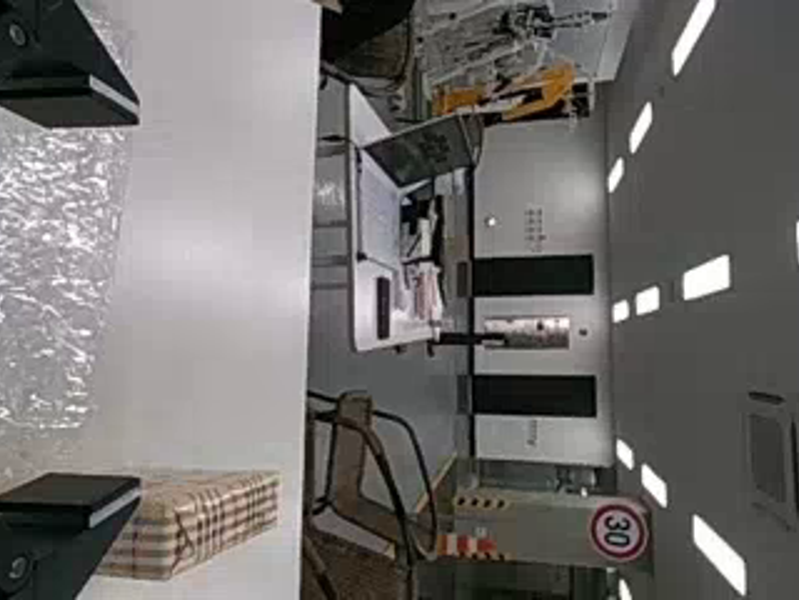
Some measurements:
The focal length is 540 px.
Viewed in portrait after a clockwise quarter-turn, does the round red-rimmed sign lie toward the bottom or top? bottom
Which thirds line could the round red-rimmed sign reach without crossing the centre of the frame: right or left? right
